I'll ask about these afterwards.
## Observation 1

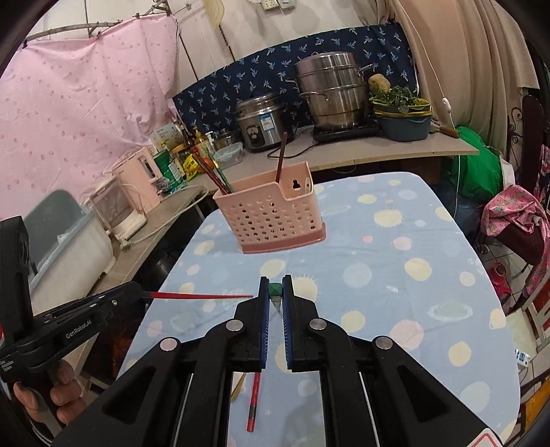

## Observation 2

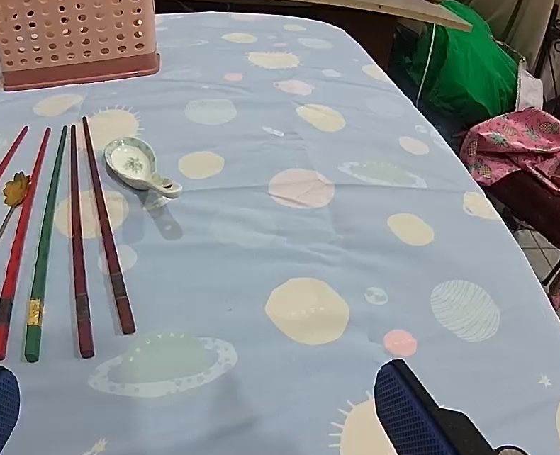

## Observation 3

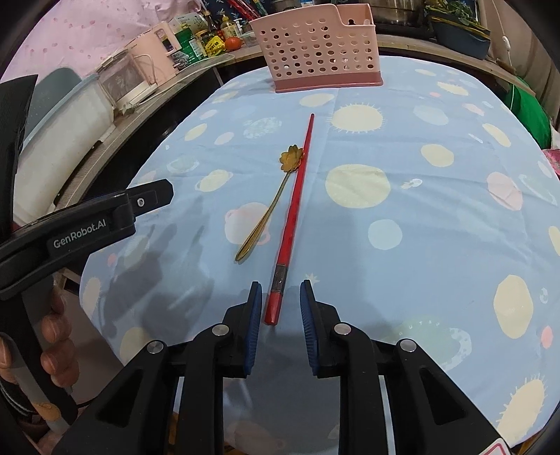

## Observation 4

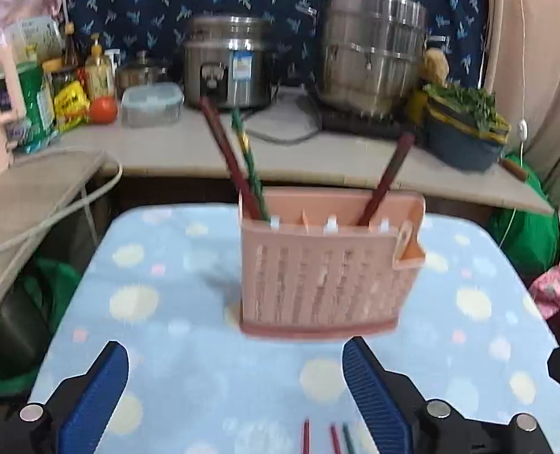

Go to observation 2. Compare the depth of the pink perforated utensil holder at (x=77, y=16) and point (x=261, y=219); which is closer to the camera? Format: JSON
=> {"value": "point (x=261, y=219)"}
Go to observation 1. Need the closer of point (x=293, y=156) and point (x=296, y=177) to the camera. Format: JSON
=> {"value": "point (x=296, y=177)"}
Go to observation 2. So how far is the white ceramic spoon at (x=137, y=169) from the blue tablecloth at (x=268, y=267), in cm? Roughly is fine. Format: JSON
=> {"value_cm": 13}
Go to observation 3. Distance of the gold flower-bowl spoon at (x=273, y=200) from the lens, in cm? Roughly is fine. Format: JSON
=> {"value_cm": 18}
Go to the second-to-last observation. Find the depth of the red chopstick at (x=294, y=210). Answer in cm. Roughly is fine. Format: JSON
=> {"value_cm": 16}
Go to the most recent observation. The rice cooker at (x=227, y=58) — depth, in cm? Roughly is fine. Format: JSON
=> {"value_cm": 74}
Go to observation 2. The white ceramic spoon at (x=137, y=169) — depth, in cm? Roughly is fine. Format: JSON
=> {"value_cm": 32}
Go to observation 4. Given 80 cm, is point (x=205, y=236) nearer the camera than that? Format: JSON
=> {"value": true}
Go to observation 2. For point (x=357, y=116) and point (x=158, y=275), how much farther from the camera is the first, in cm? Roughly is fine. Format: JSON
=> {"value_cm": 17}
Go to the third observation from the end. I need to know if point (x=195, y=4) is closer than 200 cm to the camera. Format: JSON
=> {"value": true}
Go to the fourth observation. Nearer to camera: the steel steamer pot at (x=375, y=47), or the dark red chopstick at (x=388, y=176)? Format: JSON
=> {"value": "dark red chopstick"}
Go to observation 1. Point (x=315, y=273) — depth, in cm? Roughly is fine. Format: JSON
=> {"value_cm": 35}
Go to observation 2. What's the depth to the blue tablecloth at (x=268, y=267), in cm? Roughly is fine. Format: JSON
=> {"value_cm": 26}
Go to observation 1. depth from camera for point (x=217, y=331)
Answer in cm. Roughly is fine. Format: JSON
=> {"value_cm": 7}
